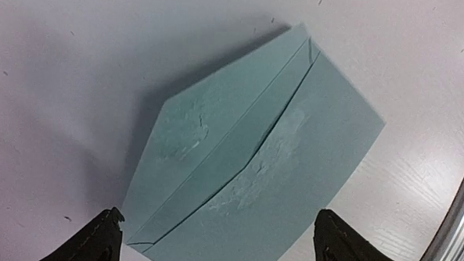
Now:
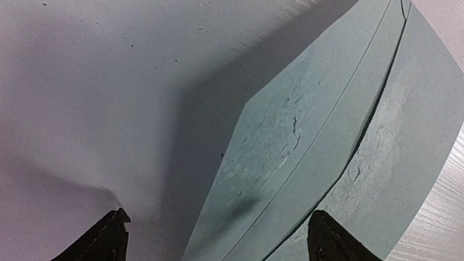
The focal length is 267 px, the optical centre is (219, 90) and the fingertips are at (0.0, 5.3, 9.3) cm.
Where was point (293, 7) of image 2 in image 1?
[223, 50]
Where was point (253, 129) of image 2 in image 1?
[170, 116]
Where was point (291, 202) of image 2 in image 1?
[206, 176]
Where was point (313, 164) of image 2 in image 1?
[223, 154]
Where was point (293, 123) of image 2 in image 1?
[199, 120]
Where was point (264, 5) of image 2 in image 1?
[205, 47]
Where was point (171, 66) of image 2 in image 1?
[140, 80]
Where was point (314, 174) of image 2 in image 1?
[224, 161]
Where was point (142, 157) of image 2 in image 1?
[114, 130]
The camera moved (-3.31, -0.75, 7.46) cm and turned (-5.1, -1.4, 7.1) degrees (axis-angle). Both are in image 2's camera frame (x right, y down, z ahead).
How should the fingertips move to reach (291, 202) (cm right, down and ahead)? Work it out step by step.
Same point in image 1: (206, 176)
Lens distortion: too large to triangulate
Estimated depth ≈ 12.0 cm
Right of the camera ≈ 3.5 cm
Down from the camera ≈ 5.5 cm
Offset = (right, down, depth) - fingertips = (3.5, 5.5, 12.0) - (0.0, 5.3, 9.3) = (3.5, 0.2, 2.7) cm
Between the fingers? no
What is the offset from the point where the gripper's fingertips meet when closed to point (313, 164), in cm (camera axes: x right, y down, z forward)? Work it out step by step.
Same point in image 1: (223, 154)
Lens distortion: too large to triangulate
Estimated depth ≈ 12.1 cm
Right of the camera ≈ 4.6 cm
Down from the camera ≈ 3.6 cm
Offset = (right, down, depth) - fingertips = (4.6, 3.6, 12.1) - (0.0, 5.3, 9.3) = (4.6, -1.7, 2.8) cm
Between the fingers? no
